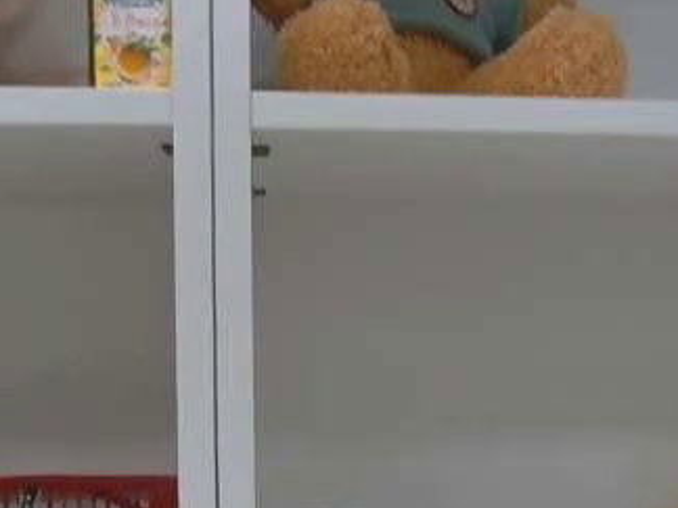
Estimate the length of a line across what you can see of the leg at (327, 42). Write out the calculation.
Actual size ≈ 6.3 cm
Edges: (279, 42), (400, 42)
Size in the image = 400 - 279 = 121 px
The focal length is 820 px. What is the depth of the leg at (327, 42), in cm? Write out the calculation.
Depth = focal length × actual size / size in the image = 820 × 6.3 / 121 = 42.7 cm
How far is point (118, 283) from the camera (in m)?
0.633
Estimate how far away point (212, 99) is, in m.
0.402
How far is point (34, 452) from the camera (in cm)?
63.6
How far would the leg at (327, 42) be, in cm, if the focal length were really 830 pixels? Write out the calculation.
Depth = focal length × actual size / size in the image = 830 × 6.3 / 121 = 43.2 cm
